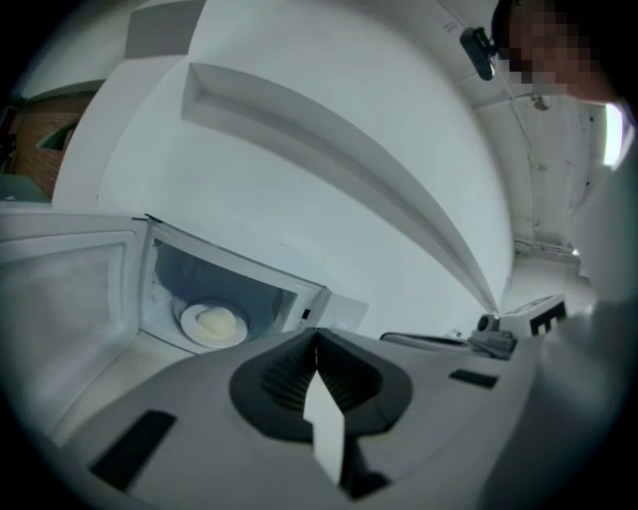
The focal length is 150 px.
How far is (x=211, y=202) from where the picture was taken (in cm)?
42.3

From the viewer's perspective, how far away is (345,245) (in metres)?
0.601

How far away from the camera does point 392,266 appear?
705 millimetres

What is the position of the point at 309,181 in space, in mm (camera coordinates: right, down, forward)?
(-33, -263, 515)

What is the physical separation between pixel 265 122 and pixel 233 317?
2.102ft

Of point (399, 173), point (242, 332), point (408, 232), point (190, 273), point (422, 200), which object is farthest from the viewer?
point (408, 232)

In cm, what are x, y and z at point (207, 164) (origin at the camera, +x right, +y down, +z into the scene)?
(-37.3, -30.1, 39.4)

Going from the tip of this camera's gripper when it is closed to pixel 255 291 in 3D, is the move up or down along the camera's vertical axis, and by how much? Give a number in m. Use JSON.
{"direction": "down", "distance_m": 0.069}

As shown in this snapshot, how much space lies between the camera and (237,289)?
1.447 feet

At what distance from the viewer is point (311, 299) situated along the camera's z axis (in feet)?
0.906

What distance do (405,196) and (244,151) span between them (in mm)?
708

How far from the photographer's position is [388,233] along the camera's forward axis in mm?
665

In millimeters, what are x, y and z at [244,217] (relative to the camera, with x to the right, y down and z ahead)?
(-248, -122, 467)

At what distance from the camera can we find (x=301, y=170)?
1.640 feet

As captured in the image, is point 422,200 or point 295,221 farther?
point 422,200

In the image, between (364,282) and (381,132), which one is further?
(364,282)

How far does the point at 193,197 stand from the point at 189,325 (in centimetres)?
40.1

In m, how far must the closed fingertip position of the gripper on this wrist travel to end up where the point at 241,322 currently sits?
0.321

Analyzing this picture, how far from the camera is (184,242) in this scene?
0.191 metres

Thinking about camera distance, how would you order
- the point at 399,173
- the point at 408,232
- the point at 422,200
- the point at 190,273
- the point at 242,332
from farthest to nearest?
the point at 408,232, the point at 422,200, the point at 399,173, the point at 190,273, the point at 242,332

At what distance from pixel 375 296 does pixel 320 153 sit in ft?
2.224

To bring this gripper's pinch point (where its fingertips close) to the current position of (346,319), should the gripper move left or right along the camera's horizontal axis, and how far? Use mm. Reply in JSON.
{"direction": "right", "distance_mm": 45}

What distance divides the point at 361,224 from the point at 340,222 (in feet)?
0.325

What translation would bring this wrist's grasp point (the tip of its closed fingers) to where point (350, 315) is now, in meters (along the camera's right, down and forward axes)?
(0.053, 0.066, 0.165)

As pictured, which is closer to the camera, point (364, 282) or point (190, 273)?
point (190, 273)

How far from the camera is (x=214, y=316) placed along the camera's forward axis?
272mm

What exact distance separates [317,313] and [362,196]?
51.3cm
